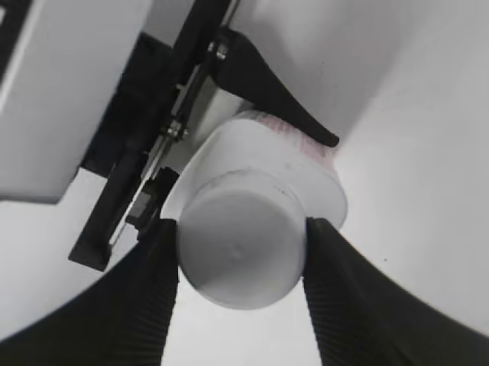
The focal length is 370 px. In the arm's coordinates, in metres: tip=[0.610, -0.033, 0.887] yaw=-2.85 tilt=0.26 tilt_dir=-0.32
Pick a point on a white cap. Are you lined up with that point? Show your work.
White cap: at (238, 248)
Where the gripper would land: (243, 247)
Error right in the image ~ 0.001 m
Error up in the image ~ 0.007 m
Image right, in the arm's axes = (cos(yaw), sin(yaw)) = (cos(-2.85), sin(-2.85)) = (-0.958, -0.287)
Image up, in the arm's axes = (-sin(yaw), cos(yaw)) = (0.287, -0.958)
Move = error right * image right + error up * image up = 0.001 * (-0.958, -0.287) + 0.007 * (0.287, -0.958) = (0.001, -0.007) m
Target = tip + move = (0.610, -0.033) + (0.001, -0.007) = (0.611, -0.040) m
Distance to move = sqrt(0.001**2 + (-0.007)**2) = 0.007 m
Lined up (within 0.02 m)? 0.007 < 0.02, so yes
